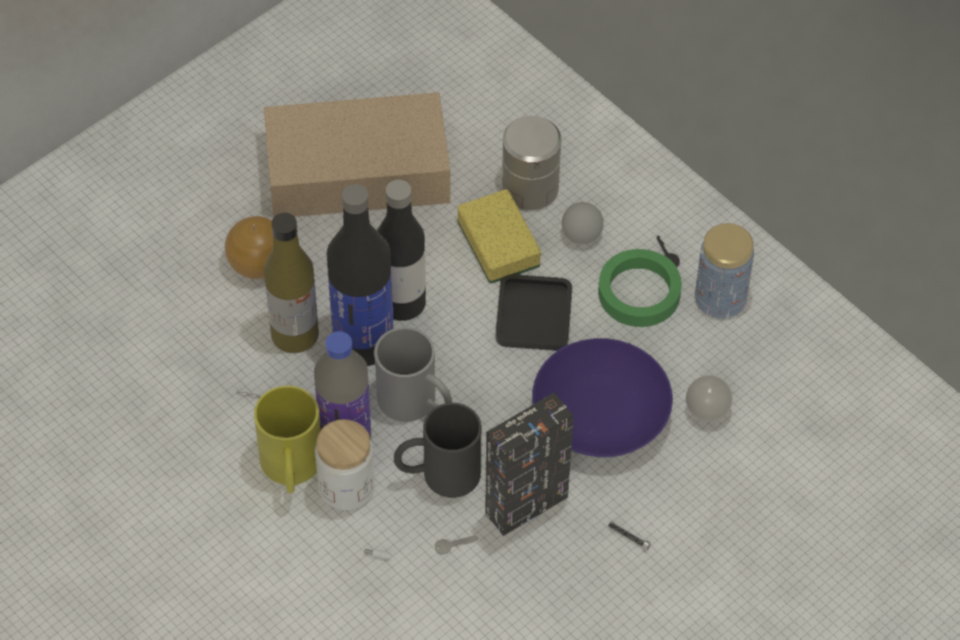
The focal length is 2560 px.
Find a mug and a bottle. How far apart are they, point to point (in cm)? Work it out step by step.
Mug: pixel (407, 375), depth ~ 302.8 cm
Bottle: pixel (290, 289), depth ~ 305.1 cm
Gap in the image plane ~ 17.3 cm
Depth gap = 305.1 - 302.8 = 2.3 cm
Total distance = sqrt(gap in the image plane**2 + depth gap**2) = sqrt(17.3**2 + 2.3**2) = 17.5 cm
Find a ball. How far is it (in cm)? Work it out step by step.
Location: (709, 398)
Edges: (692, 382), (725, 414)
Size in pixels = sqrt((725 - 692)**2 + (414 - 382)**2) = 46 px
Actual size ~ 5.5 cm
Distance = focal length * actual size / size in pixels = 2560 * 5.5 / 46 = 306.1 cm
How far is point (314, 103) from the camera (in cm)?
330.0
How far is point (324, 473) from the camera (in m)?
2.98
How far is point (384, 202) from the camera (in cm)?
327.9
